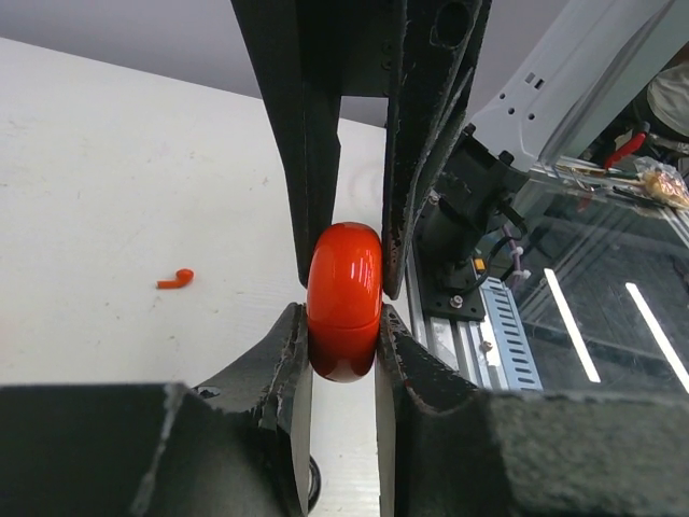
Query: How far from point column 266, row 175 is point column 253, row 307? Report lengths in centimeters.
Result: It comes to 20.3cm.
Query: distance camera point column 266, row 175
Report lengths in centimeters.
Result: It's about 52.4cm away.
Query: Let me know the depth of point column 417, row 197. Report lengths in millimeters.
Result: Depth: 123mm.
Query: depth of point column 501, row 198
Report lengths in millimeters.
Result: 401mm or so.
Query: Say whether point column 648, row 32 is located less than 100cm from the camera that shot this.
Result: yes
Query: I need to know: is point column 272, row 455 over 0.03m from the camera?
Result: yes
